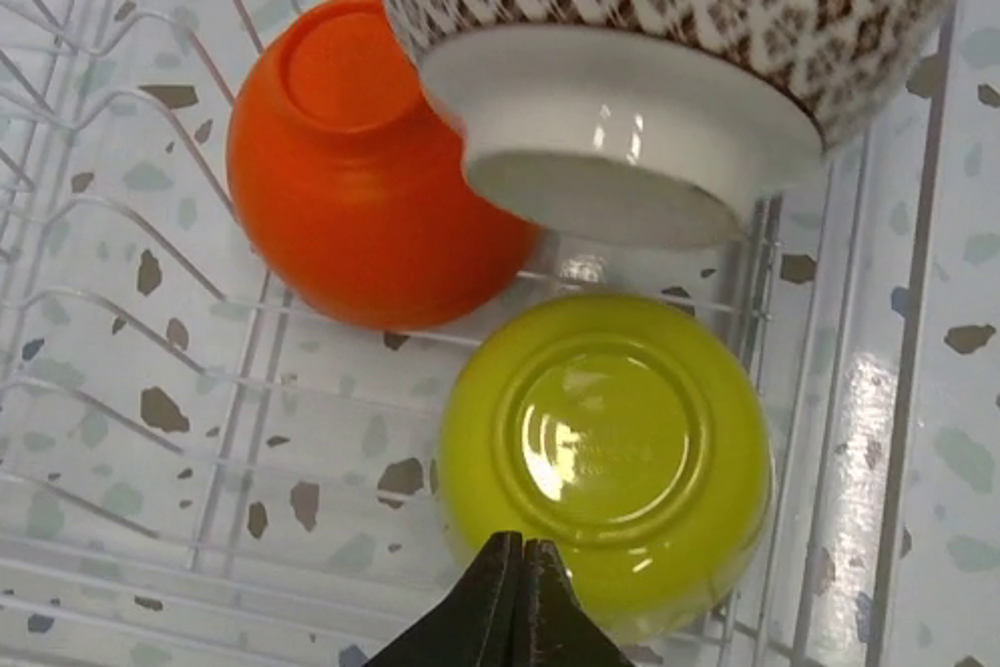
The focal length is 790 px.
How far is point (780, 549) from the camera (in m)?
0.294
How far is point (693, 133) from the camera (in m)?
0.121
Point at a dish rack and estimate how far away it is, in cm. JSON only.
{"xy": [173, 469], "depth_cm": 31.0}
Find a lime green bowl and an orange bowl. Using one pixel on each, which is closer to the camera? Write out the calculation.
Lime green bowl: pixel (605, 432), depth: about 21.3 cm
Orange bowl: pixel (356, 205), depth: about 23.6 cm
Depths: 21.3 < 23.6
Answer: lime green bowl
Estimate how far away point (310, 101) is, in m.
0.231
